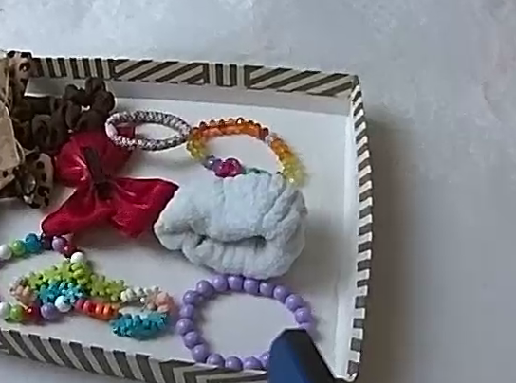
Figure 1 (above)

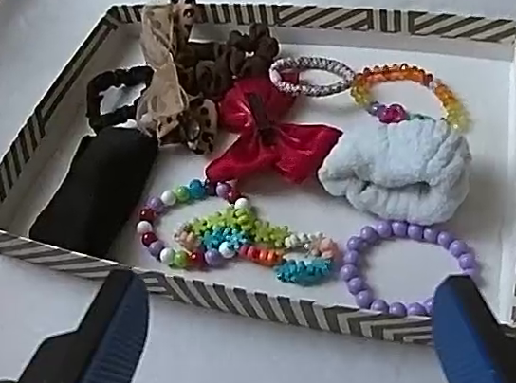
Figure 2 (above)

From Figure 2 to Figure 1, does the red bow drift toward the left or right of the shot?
Left.
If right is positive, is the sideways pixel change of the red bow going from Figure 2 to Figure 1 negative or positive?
Negative.
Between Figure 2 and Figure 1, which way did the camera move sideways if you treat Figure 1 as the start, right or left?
Left.
